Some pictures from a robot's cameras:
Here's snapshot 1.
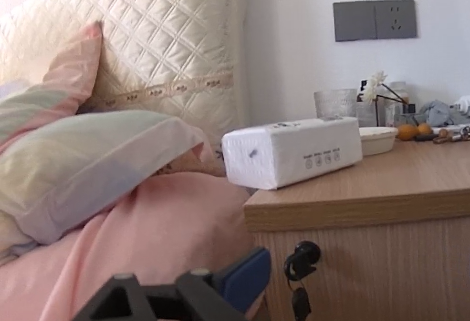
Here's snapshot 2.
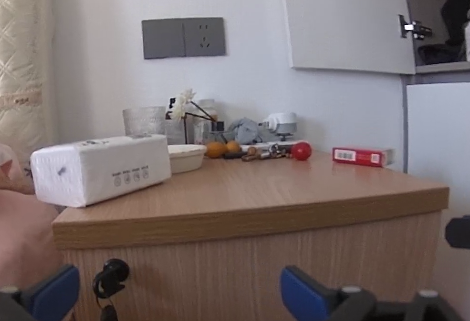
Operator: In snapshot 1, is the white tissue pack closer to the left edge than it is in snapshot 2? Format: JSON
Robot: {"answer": "no"}
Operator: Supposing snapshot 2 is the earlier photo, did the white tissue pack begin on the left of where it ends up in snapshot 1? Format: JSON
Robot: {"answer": "yes"}
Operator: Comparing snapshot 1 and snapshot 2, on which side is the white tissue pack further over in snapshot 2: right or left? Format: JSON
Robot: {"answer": "left"}
